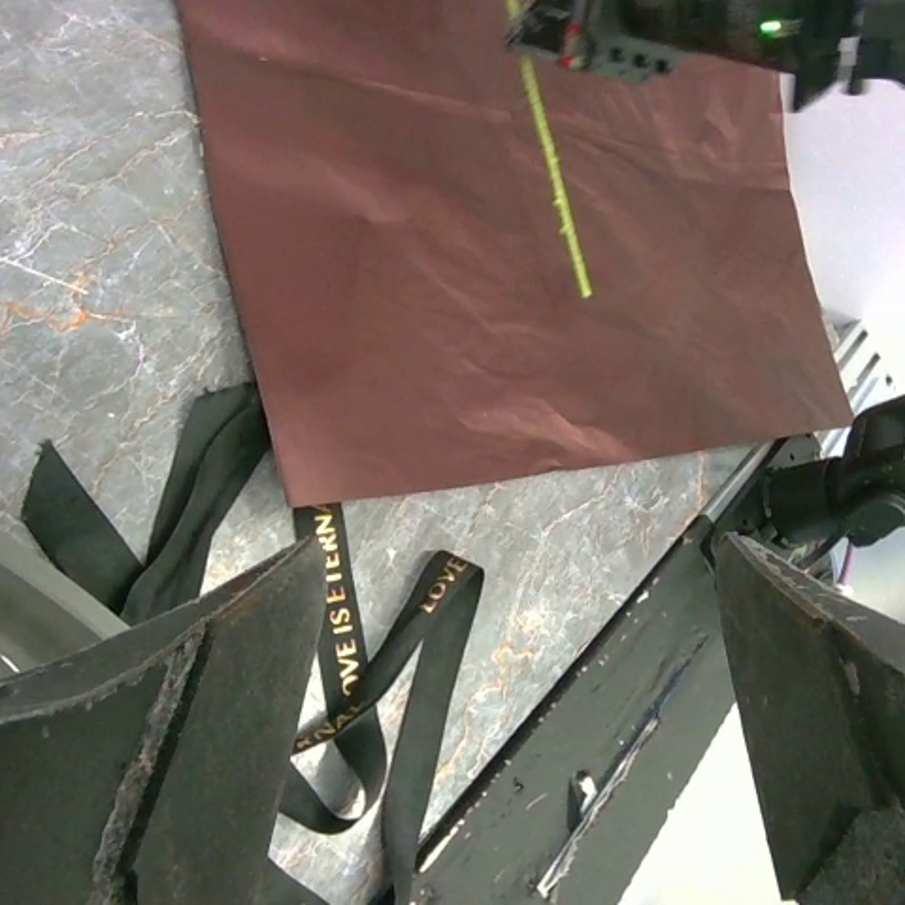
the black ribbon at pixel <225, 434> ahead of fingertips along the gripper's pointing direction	150 mm
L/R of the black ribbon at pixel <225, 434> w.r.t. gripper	Left
